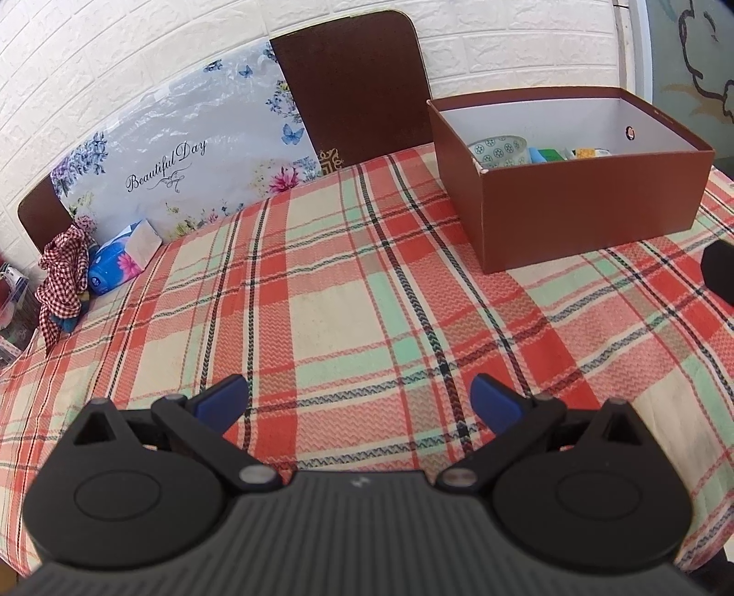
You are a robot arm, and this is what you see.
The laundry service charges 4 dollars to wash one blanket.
Is the red checked cloth seen at (64, 284) out past 21 centimetres from the camera? Write 1 for yes and 0 for no. -> 1
How far off is the patterned ceramic bowl seen at (498, 150) from whoever took this picture? -> roughly 36 centimetres
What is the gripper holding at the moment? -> The gripper isn't holding anything.
Distance from camera to the blue tissue pack seen at (122, 257): does it exceed 36 centimetres? Write 1 for yes and 0 for no. -> 1
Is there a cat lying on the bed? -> No, there is no cat on the bed.
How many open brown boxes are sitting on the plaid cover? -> There is one open brown box.
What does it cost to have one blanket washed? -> 4 dollars
Guess how far the dark brown panel seen at (353, 87) is from the lens. -> roughly 46 centimetres
